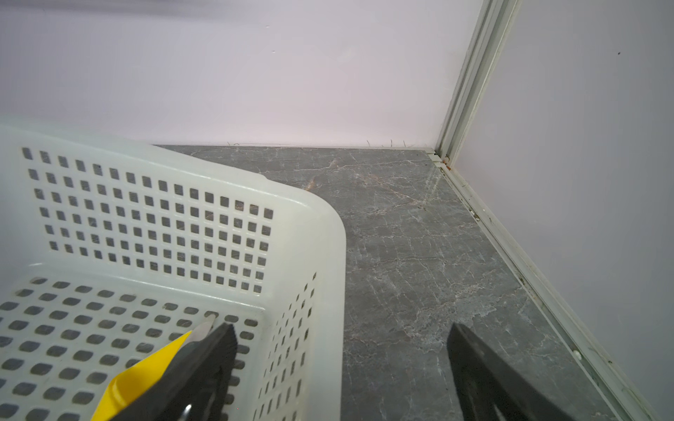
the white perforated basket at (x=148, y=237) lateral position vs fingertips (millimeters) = left: 149
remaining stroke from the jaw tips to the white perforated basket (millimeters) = 94
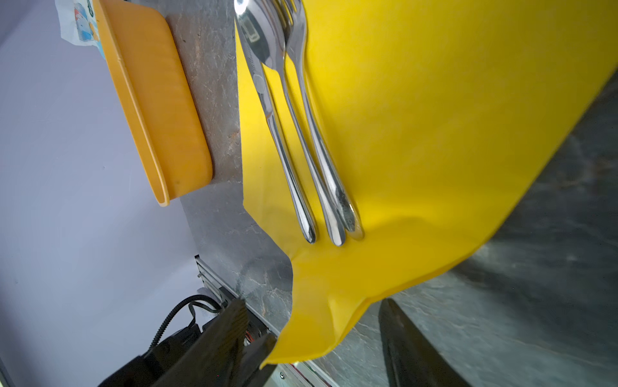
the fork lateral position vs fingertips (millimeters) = right: 15
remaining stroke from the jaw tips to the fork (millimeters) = 58
